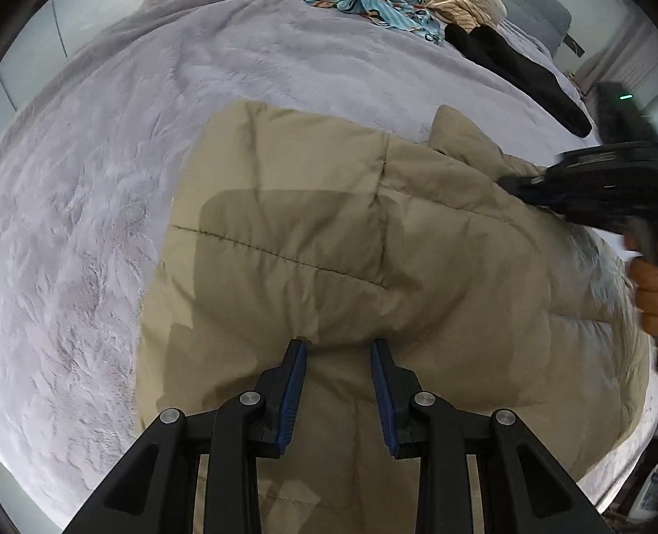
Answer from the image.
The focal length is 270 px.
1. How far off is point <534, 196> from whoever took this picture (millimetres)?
Around 164 millimeters
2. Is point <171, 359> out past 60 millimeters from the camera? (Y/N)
Y
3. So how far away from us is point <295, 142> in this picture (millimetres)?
Around 148 millimeters
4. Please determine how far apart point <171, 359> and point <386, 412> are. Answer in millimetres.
Around 100 millimeters
